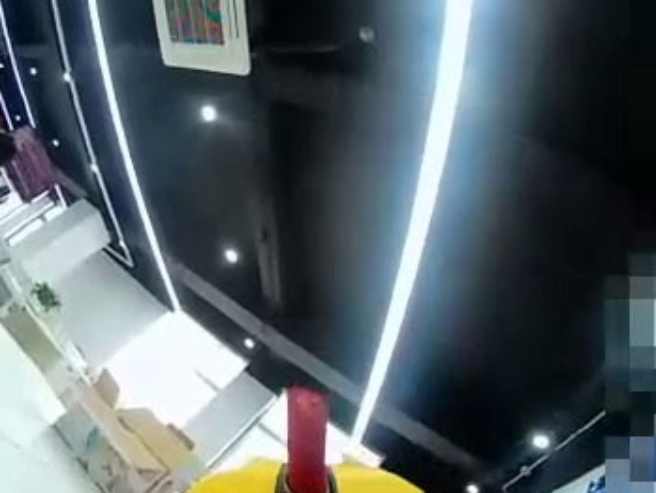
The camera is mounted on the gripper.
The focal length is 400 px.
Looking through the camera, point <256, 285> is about 4.11 m away.
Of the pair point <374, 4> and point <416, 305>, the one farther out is point <416, 305>.
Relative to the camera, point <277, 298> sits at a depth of 4.03 m.
